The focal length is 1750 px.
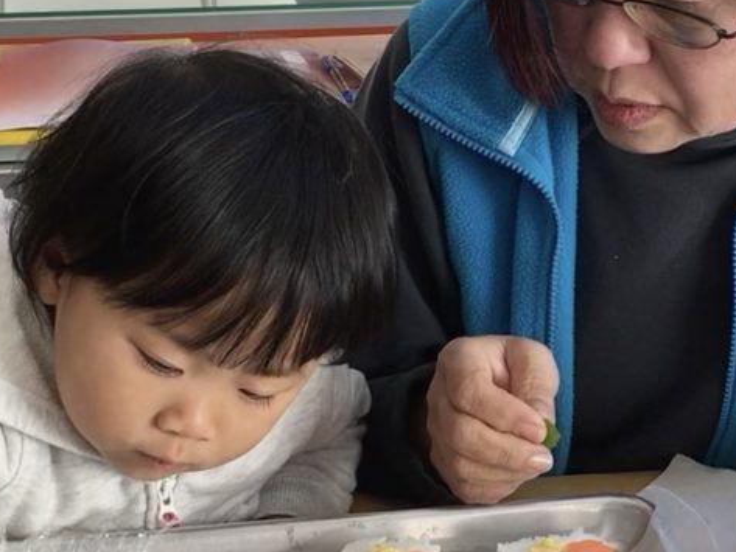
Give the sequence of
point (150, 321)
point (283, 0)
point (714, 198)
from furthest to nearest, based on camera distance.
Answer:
point (283, 0)
point (714, 198)
point (150, 321)

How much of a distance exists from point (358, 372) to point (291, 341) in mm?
253

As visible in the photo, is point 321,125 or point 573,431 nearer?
point 321,125

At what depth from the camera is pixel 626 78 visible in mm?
1207

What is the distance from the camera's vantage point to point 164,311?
3.74 feet

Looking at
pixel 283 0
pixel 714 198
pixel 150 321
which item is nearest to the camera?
pixel 150 321

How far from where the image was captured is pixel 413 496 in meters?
1.33

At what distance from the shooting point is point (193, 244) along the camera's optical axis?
44.2 inches

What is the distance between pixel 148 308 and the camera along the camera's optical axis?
1143mm

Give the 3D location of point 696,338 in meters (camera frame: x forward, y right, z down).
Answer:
(1.44, 0.27, 0.05)

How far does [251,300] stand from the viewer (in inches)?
44.8

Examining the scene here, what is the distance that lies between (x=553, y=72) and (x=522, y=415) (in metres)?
0.28

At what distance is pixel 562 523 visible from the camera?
1.26 metres

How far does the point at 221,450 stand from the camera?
1186 mm

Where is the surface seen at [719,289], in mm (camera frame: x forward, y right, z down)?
(1428, 289, 11)

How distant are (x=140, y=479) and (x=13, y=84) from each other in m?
1.49

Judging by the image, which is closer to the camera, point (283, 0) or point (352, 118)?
point (352, 118)

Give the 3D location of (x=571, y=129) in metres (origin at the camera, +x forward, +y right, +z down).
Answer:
(1.39, 0.16, -0.12)

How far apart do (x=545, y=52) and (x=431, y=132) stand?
132 millimetres

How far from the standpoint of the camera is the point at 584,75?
1.24 metres

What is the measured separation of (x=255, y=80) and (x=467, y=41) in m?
0.28

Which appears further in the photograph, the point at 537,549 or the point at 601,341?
the point at 601,341

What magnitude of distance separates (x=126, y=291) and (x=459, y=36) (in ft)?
1.36
